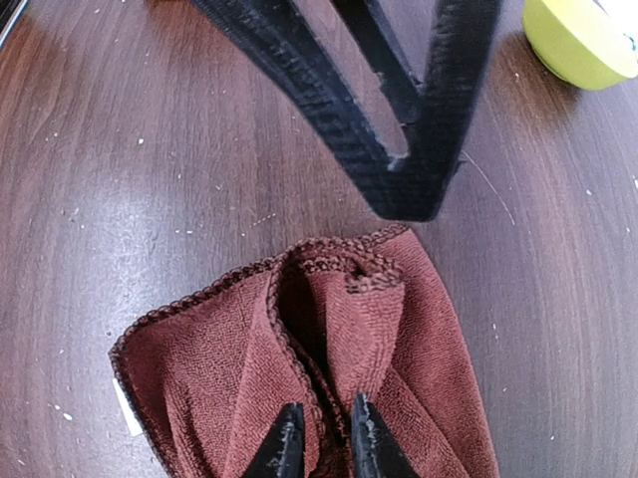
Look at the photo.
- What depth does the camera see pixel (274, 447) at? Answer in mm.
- 67 millimeters
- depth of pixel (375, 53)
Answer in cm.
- 9.7 centimeters
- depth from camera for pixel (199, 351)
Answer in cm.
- 12.5 centimeters
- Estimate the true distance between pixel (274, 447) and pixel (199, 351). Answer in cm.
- 6.9 centimeters
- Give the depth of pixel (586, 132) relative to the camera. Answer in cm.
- 19.8 centimeters
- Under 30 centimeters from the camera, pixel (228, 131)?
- yep
